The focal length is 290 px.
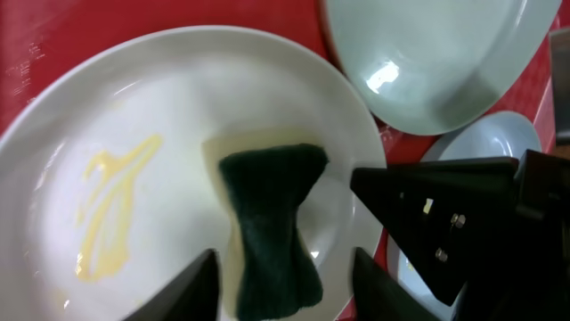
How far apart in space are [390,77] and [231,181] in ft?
0.39

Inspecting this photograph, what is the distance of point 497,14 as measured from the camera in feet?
0.67

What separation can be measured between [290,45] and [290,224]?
0.282ft

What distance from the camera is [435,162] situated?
160mm

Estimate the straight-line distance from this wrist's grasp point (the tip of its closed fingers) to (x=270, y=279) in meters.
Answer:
0.05

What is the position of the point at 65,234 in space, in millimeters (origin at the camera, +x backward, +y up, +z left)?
(-124, -32, 96)

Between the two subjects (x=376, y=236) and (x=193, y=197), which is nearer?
(x=193, y=197)

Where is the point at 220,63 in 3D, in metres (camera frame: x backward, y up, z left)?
(-0.134, 0.046, 0.030)

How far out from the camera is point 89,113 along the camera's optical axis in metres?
0.12

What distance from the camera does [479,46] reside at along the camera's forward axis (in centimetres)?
20.8

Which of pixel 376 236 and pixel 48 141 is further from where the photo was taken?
pixel 376 236

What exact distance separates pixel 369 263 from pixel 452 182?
0.07 metres

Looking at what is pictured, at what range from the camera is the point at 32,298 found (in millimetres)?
123

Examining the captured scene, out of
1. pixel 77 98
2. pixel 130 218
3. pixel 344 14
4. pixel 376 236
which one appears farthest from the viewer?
pixel 376 236

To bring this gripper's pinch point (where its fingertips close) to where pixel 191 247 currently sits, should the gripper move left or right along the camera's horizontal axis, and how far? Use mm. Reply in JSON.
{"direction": "left", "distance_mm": 48}

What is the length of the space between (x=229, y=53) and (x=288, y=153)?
5.4cm

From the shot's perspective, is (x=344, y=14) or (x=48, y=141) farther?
(x=344, y=14)

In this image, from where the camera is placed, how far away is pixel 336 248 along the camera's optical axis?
0.629 feet

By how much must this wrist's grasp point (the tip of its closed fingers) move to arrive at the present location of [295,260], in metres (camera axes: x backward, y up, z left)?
(-0.049, -0.016, -0.006)

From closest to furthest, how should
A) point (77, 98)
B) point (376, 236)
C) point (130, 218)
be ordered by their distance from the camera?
1. point (77, 98)
2. point (130, 218)
3. point (376, 236)

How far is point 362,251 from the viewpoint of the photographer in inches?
3.52

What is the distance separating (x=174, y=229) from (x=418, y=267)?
0.13m

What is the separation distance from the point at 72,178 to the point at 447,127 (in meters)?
0.22

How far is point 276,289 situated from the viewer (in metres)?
0.14

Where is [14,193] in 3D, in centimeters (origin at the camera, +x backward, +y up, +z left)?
(-11.1, -1.2, 10.5)

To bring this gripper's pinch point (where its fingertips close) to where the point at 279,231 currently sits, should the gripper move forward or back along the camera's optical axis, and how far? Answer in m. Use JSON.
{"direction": "forward", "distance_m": 0.044}

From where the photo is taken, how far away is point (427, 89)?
19.8 cm
